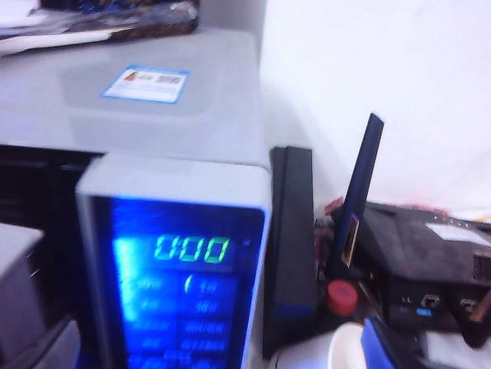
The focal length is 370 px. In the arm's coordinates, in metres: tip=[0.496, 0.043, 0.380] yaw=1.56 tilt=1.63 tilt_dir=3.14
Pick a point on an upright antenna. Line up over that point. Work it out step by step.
Upright antenna: pixel (360, 177)
Where the gripper would land: (217, 364)
Offset right in the image ≈ 0.122 m
Offset up in the image ≈ 0.280 m
Image right, in the arm's axes = (cos(yaw), sin(yaw)) = (cos(1.56), sin(1.56)) = (0.011, 1.000)
Image up, in the arm's axes = (-sin(yaw), cos(yaw)) = (-1.000, 0.011)
Move = offset right · image right + offset up · image up = 0.122 · (0.011, 1.000) + 0.280 · (-1.000, 0.011) = (-0.279, 0.125) m
Goal = tip + move = (0.496, 0.043) + (-0.279, 0.125) = (0.217, 0.168) m
Distance to move = √((-0.279)² + 0.125²) = 0.306 m
Lined up before the move (within 0.02 m)? 0.306 ≥ 0.02, so no
